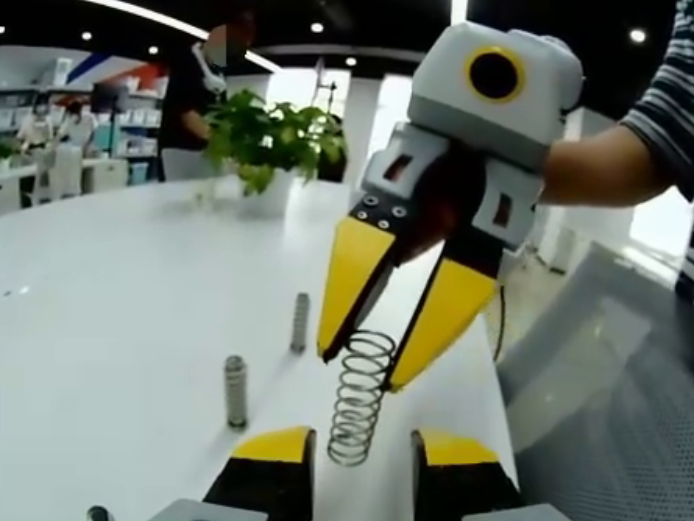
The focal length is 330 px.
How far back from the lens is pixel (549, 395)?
About 26.2 centimetres

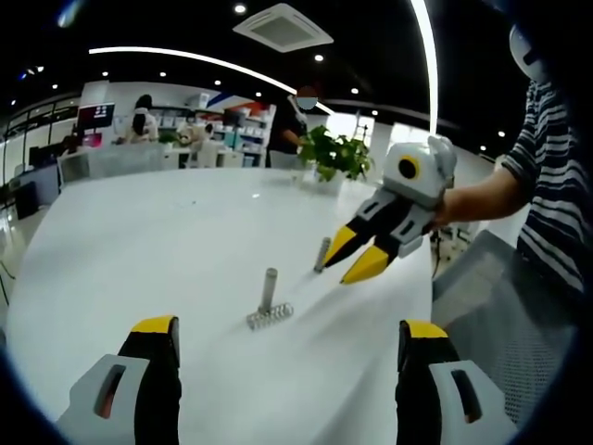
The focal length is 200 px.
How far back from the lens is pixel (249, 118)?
About 470.4 centimetres

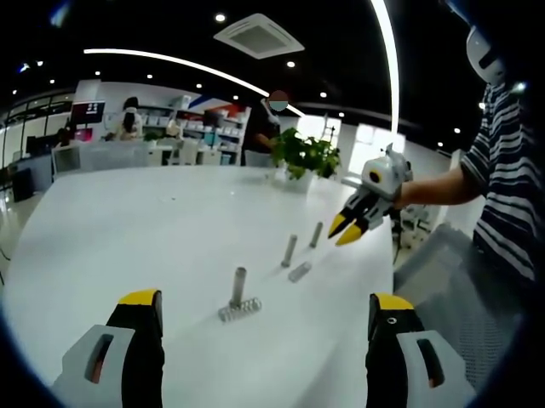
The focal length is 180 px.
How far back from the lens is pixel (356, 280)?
About 29.1 centimetres

